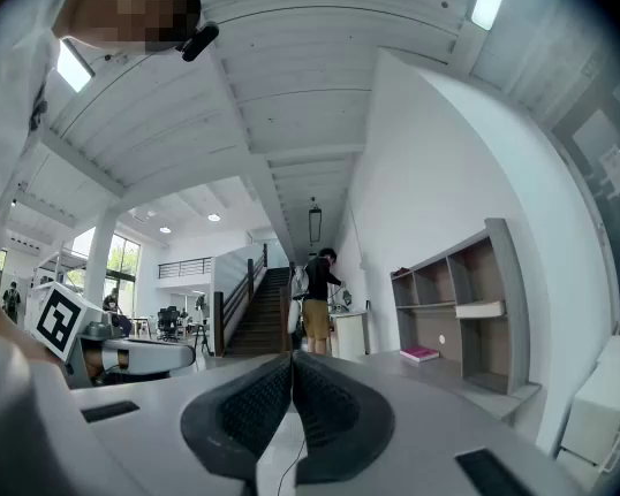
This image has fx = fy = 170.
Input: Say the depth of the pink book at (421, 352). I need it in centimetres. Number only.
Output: 92.1
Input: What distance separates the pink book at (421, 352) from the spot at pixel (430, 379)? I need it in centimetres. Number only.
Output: 36.6
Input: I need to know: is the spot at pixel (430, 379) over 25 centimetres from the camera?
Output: yes
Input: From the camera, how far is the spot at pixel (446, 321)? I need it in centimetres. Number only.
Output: 81.8
